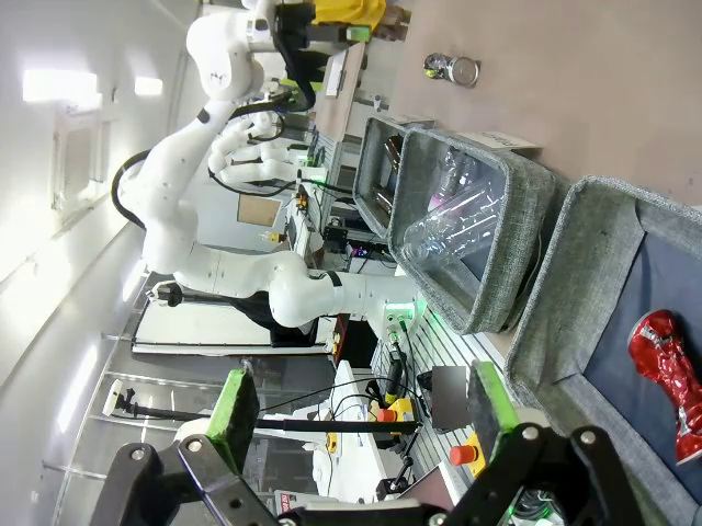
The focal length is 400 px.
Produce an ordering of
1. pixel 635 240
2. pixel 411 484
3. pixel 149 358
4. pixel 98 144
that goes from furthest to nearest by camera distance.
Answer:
pixel 149 358
pixel 98 144
pixel 411 484
pixel 635 240

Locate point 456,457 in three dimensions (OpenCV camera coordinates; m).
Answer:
(0.186, 0.330, 0.632)

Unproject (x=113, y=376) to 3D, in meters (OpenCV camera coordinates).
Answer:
(-2.265, 1.009, 3.232)

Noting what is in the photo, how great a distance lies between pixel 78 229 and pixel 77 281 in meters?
0.438

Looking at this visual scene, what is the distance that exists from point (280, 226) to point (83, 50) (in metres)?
2.182

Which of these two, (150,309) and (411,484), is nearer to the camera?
(411,484)

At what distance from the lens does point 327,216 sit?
246.9 centimetres

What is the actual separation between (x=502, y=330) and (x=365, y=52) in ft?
7.345

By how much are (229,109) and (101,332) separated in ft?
11.976

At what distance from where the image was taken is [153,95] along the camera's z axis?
3728 mm

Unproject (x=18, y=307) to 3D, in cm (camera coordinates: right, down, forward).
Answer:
(-204.2, 22.6, 181.7)

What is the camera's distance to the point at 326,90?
2594 millimetres

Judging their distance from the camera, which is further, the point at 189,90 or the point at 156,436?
the point at 189,90

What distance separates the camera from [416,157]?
2.121 feet

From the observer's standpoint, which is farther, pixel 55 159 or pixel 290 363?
pixel 290 363

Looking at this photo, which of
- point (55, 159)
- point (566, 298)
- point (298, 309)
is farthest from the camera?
point (55, 159)

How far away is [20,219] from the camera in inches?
69.78

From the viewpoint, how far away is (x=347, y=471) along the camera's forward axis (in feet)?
3.708

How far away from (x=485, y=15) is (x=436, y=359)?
29.67 inches

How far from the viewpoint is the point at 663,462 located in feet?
0.775

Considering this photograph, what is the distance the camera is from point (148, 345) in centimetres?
353.1

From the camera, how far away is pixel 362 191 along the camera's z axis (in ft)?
3.282

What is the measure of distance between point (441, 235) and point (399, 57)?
2121mm
